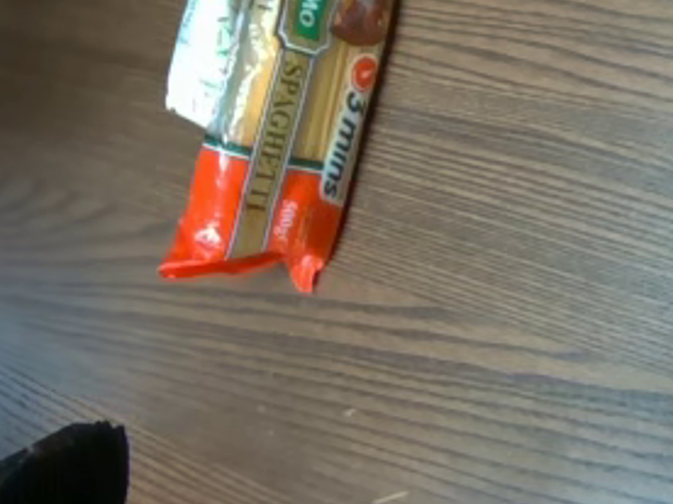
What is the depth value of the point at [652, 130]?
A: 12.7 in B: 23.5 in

A

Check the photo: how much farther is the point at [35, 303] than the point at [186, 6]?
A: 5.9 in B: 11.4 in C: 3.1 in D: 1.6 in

C

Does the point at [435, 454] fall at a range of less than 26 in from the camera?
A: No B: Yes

B

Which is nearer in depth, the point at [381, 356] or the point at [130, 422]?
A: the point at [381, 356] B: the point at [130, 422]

A

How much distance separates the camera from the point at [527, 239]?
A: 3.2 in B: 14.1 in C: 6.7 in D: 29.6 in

B

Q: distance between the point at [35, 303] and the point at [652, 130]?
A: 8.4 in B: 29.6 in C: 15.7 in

C

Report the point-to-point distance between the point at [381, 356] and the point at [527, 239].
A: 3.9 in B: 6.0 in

A

